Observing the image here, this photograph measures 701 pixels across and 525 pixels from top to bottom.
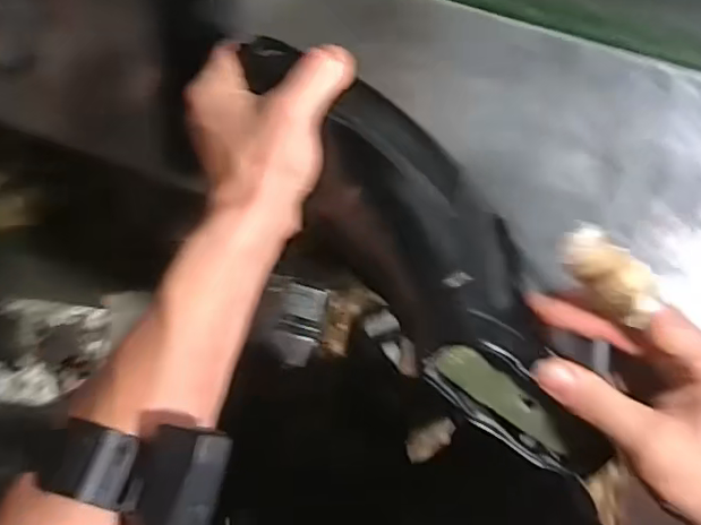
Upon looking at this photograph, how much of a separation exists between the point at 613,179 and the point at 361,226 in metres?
0.28

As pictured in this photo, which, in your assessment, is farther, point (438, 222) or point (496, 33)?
point (496, 33)

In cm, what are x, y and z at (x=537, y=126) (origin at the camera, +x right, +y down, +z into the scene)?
(15.7, -11.4, 54.4)

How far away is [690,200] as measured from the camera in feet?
1.77

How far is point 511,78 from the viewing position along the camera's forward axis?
538 mm

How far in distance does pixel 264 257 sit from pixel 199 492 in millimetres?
132

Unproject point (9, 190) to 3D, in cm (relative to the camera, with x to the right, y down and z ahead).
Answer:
(-60.3, -12.8, 119.8)

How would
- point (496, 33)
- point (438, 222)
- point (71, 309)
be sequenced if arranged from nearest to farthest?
1. point (438, 222)
2. point (496, 33)
3. point (71, 309)

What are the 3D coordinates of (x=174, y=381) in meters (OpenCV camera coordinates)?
(-0.088, 0.060, 0.335)

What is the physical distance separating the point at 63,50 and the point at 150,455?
0.42m

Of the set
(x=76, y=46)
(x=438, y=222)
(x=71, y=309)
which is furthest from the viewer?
(x=71, y=309)

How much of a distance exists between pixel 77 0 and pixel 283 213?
345mm

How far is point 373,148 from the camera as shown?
1.192 feet

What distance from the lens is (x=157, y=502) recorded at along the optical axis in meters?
0.30

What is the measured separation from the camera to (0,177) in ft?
3.85

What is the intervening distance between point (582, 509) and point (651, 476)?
37.8 cm

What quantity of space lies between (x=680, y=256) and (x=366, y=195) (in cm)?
32.4

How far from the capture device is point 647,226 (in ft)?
1.79

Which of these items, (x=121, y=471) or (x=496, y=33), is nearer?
(x=121, y=471)

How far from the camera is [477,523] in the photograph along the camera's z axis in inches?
27.80

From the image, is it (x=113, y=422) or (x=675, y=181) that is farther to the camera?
(x=675, y=181)

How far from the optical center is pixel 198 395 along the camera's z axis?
0.35 m

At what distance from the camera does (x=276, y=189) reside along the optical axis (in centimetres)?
36.8
